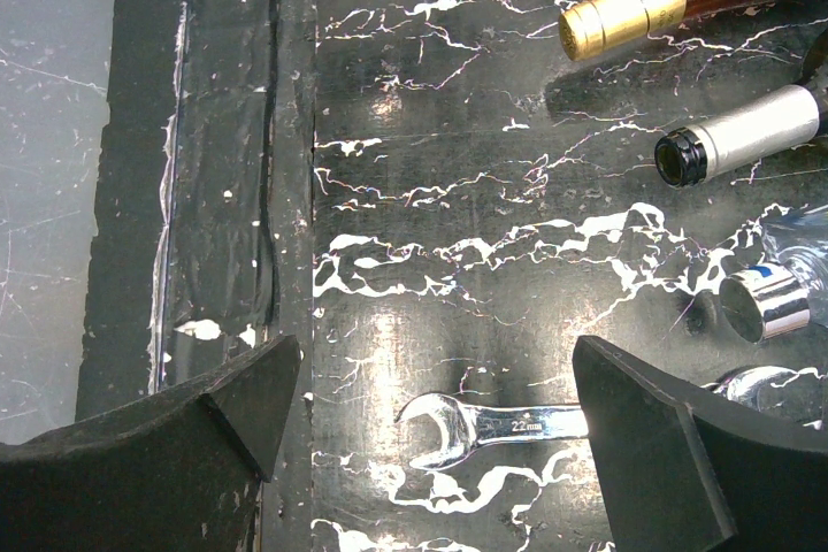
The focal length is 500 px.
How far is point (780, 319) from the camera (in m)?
0.220
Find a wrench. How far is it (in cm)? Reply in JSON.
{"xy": [475, 426], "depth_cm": 28.7}
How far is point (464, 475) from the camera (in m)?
0.285
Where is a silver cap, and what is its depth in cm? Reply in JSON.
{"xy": [764, 292], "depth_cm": 22.1}
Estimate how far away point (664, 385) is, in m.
0.099
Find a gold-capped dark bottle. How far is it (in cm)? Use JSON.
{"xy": [600, 23], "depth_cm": 27.0}
